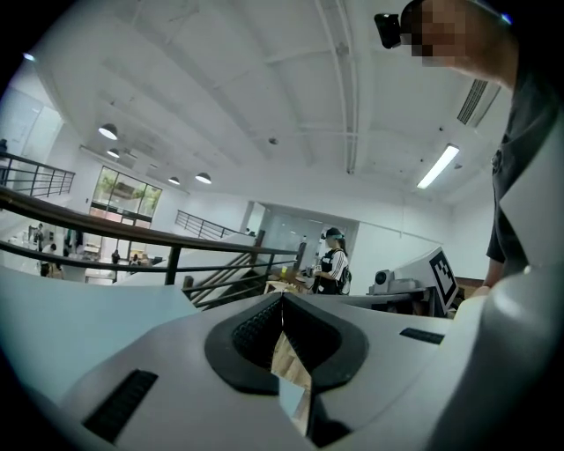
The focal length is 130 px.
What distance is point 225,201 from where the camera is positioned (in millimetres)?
4934

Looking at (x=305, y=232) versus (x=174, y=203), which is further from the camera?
(x=174, y=203)

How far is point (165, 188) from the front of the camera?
200.73 inches

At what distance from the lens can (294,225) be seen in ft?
16.49

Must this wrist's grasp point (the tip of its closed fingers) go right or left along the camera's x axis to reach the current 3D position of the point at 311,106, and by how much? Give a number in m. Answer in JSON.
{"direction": "right", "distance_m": 0.552}

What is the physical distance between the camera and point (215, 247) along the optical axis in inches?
39.98

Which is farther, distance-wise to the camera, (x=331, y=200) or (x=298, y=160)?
(x=298, y=160)

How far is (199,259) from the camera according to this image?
233.1 centimetres

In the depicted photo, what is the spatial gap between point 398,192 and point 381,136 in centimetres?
155.4

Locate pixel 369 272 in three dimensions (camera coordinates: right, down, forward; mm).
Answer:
(2049, 1069, 2679)

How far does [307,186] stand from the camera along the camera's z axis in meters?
3.63

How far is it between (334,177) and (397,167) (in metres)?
1.61

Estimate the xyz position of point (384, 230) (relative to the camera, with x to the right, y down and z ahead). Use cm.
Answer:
(244.0, 8.6, 269.4)

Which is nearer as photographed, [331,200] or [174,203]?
[331,200]

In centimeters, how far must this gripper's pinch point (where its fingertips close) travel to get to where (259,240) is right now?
394.0

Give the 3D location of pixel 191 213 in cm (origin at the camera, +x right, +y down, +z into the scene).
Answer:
(-439.6, -64.5, 581.1)

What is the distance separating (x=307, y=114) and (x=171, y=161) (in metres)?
6.02

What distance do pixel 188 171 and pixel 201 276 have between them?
19.892 feet

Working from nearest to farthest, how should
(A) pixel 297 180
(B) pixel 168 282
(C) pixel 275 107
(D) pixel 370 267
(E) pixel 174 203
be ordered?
(B) pixel 168 282
(C) pixel 275 107
(D) pixel 370 267
(A) pixel 297 180
(E) pixel 174 203

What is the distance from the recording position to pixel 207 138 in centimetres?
341.2

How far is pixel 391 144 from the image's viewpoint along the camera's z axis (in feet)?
6.30

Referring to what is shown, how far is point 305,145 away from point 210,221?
451.2cm

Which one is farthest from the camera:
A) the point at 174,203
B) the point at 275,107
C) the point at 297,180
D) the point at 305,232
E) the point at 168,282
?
the point at 174,203

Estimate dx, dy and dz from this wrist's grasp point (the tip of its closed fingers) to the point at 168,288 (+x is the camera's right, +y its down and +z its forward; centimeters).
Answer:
(-64.7, 29.9, 47.4)

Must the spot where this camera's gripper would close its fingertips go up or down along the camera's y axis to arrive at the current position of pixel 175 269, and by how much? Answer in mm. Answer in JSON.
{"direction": "down", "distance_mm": 236}

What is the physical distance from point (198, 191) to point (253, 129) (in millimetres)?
4408

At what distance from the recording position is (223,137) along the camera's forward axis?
353.7 centimetres
